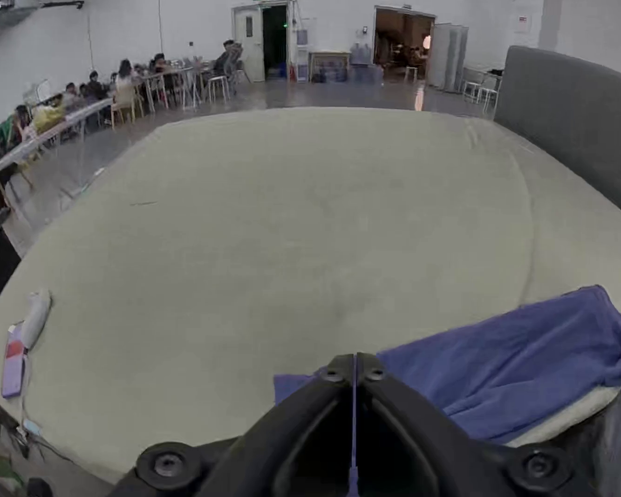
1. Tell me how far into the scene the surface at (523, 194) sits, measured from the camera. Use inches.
22.9
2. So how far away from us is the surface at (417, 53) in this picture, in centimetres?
587.7
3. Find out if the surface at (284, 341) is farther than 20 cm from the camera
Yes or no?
Yes
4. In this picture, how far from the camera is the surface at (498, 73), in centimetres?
386.5
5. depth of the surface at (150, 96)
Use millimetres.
4031
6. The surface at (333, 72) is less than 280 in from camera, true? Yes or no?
Yes
